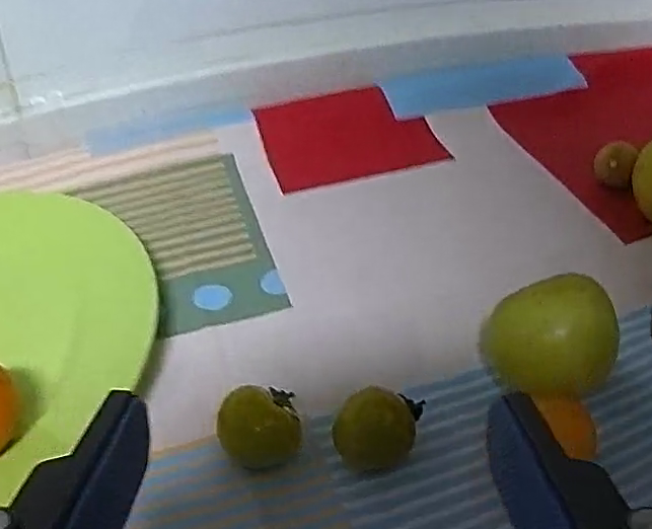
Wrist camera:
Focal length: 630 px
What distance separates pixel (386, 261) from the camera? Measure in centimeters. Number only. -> 29.8
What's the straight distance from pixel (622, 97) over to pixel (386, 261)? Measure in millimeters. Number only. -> 251
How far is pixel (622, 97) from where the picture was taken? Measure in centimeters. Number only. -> 41.1
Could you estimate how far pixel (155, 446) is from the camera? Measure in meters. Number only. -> 0.221
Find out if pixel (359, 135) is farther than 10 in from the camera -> yep
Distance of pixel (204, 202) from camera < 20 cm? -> nope
